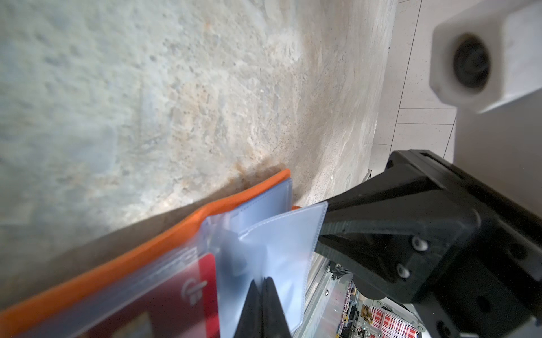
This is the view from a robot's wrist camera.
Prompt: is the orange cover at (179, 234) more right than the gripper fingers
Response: no

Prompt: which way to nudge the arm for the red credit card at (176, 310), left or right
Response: left

